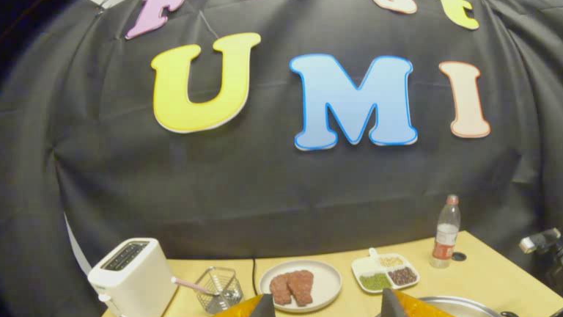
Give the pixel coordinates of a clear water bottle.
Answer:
(446, 231)

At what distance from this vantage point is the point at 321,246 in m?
0.684

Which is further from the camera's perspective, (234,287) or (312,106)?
(312,106)

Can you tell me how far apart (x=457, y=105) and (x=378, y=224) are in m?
0.544

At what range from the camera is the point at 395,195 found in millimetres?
650

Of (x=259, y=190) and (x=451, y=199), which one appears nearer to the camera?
(x=451, y=199)

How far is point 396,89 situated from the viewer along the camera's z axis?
0.630 m

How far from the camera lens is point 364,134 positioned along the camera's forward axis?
2.090 ft

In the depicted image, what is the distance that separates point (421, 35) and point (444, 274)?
897 mm

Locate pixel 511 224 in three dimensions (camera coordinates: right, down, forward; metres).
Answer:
(0.992, 0.281, 0.612)

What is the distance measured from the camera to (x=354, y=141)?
0.642 m

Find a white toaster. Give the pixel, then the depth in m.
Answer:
(133, 282), 0.368 m

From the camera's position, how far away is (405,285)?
42.7 cm

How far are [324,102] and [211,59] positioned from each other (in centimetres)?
38.3

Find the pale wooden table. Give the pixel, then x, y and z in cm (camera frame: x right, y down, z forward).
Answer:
[498,271], at (58.7, 33.0, 36.0)

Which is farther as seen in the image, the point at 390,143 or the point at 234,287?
the point at 390,143

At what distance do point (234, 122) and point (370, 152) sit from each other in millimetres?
394

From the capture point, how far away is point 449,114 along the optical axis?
0.616 m

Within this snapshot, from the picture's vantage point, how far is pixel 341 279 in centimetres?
52.7

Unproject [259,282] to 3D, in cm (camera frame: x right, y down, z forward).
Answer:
(-6.8, 35.5, 52.1)
